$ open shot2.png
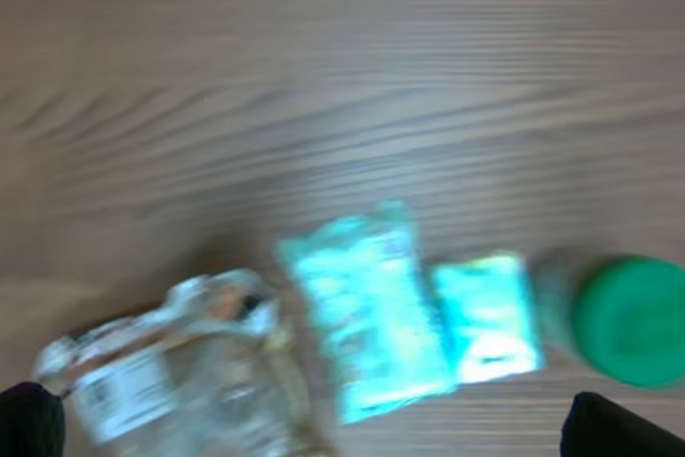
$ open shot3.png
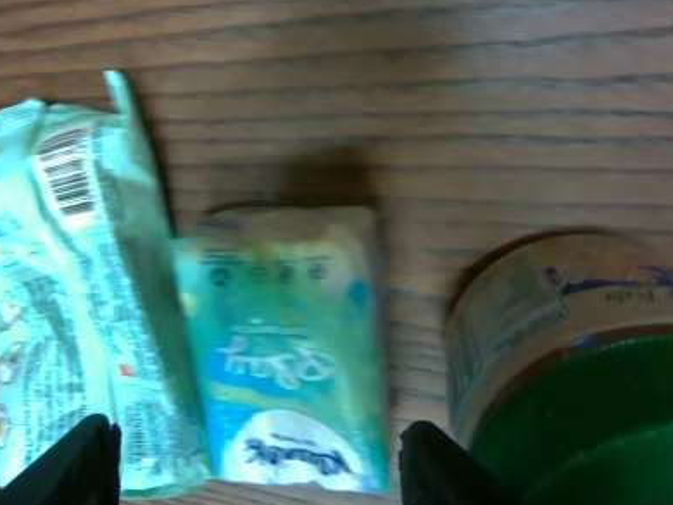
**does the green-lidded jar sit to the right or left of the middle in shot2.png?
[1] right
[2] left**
1

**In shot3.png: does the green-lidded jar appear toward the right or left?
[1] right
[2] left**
1

